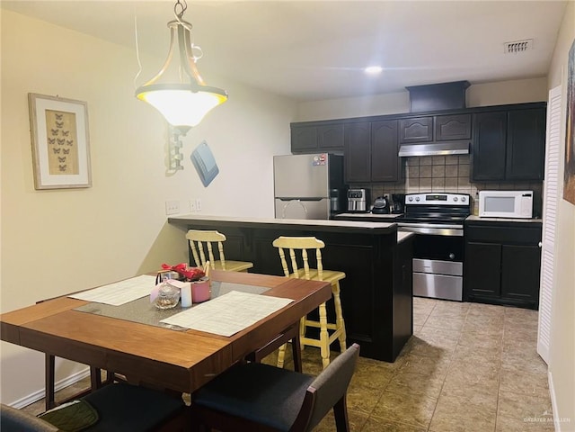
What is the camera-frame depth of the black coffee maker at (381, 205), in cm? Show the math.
Edges: (371, 209), (390, 209)
Actual size parallel to the image plane ~ 23.9 cm
Size in pixels = 390 - 371 = 19 px
Focal length ~ 420 px
Distance from the camera = focal length * actual size / size in pixels = 420 * 23.9 / 19 = 528.3 cm
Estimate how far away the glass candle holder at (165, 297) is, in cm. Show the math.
Edges: (166, 281), (166, 309)
Actual size parallel to the image plane ~ 12.0 cm
Size in pixels = 309 - 281 = 28 px
Distance from the camera = focal length * actual size / size in pixels = 420 * 12.0 / 28 = 180.0 cm
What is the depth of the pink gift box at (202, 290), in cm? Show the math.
Edges: (201, 279), (201, 303)
Actual size parallel to the image plane ~ 10.6 cm
Size in pixels = 303 - 279 = 24 px
Distance from the camera = focal length * actual size / size in pixels = 420 * 10.6 / 24 = 185.5 cm
